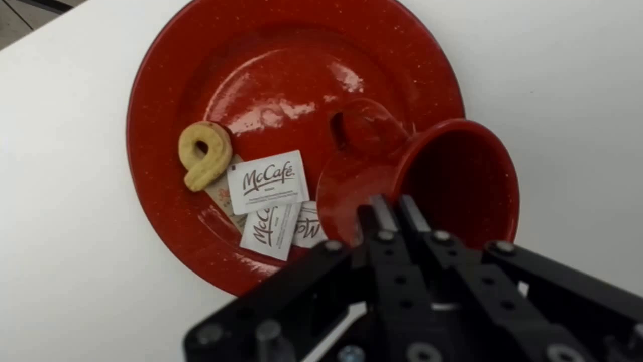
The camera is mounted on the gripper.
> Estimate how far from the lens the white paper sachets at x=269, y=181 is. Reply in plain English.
From where the picture was taken, the white paper sachets at x=269, y=181 are about 300 millimeters away.
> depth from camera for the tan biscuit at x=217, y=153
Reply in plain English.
The tan biscuit at x=217, y=153 appears at a camera distance of 291 millimeters.
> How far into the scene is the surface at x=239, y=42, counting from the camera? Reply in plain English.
The surface at x=239, y=42 is at a depth of 277 millimeters.
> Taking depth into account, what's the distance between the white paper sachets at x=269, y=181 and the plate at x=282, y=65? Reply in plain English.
From the white paper sachets at x=269, y=181 to the plate at x=282, y=65 it is 92 millimeters.
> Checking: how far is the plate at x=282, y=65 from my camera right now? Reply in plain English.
As far as I can tell, the plate at x=282, y=65 is 286 millimeters from the camera.
